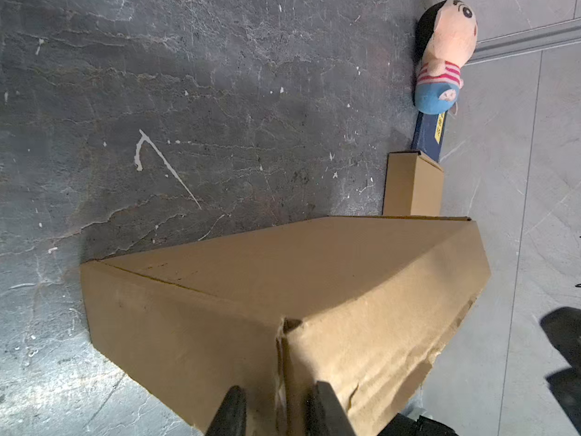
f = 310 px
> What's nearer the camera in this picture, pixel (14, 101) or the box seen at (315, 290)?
The box seen at (315, 290).
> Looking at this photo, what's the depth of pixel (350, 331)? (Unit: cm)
About 10.7 cm.
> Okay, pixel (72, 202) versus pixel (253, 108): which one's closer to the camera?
Pixel (72, 202).
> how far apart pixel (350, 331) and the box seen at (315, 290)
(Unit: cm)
About 1.9 cm.
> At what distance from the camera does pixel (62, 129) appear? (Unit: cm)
About 17.1 cm.
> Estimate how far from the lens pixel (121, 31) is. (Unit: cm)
About 19.2 cm.
